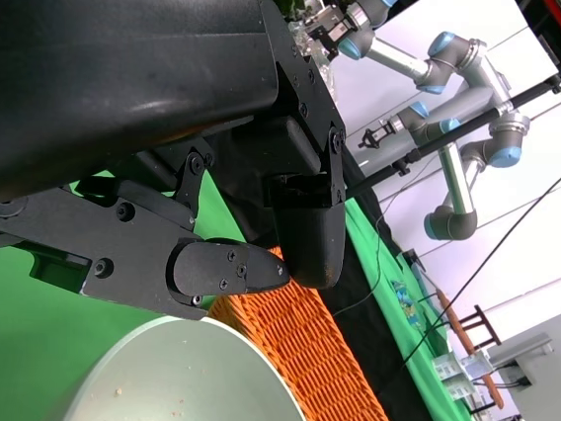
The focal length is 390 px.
how much further back is the surface at (506, 315) compared to the surface at (71, 303)
Round it. Tell me briefly.
Answer: Just about 169 centimetres.
Estimate how far from the lens the surface at (488, 113) is. Round it. Tell me briefly.
Answer: 84 centimetres.
Guess how far the surface at (348, 25) is from the lens. Round it. Tell me briefly.
Answer: 111 centimetres or so.
Camera-to-surface at (9, 253) range? Round it. Tell me briefly.
Answer: About 25 centimetres.
